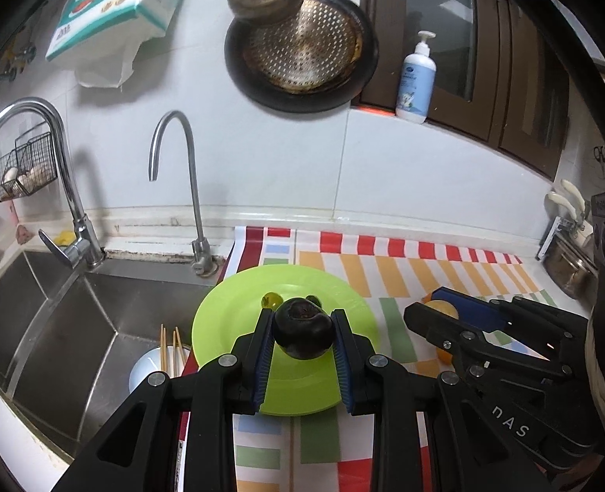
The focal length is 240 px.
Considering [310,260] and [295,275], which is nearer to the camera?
[295,275]

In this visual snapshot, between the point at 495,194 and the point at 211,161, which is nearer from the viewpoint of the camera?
the point at 211,161

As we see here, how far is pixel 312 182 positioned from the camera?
1.339ft

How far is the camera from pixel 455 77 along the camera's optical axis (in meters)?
0.345

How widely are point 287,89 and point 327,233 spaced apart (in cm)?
25.8

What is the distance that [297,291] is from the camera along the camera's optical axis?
33.0 cm

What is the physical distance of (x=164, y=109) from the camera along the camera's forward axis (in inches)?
12.28

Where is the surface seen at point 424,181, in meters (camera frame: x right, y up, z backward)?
(0.233, 0.124, -0.407)

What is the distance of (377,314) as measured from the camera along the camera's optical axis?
0.315 metres

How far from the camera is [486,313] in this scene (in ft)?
0.388

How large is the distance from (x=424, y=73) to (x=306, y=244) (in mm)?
385

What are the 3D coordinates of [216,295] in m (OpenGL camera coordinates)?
(-0.112, -0.064, -0.296)

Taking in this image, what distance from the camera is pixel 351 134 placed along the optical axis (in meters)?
0.360

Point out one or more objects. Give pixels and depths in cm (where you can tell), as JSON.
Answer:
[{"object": "pan", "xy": [301, 51], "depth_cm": 24.8}, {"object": "knife block", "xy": [571, 259]}, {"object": "lotion bottle", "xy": [417, 83], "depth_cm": 30.8}, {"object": "steel sink", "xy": [63, 314]}, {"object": "small yellow-green fruit", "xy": [271, 301], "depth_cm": 28.6}, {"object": "green plate", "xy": [227, 322], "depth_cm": 27.3}]

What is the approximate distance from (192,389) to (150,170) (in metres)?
0.185

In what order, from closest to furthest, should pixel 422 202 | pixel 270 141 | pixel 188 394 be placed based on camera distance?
1. pixel 188 394
2. pixel 270 141
3. pixel 422 202

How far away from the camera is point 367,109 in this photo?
367mm

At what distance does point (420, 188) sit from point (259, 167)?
30.2 centimetres
